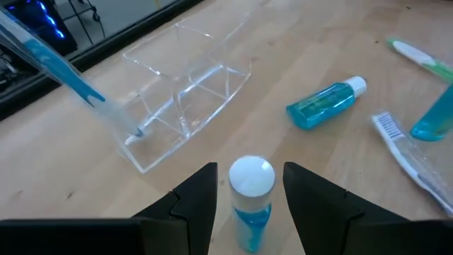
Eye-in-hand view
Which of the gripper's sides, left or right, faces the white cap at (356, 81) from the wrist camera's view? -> right
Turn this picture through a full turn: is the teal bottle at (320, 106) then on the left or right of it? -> right
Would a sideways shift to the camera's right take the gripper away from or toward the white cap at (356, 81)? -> toward
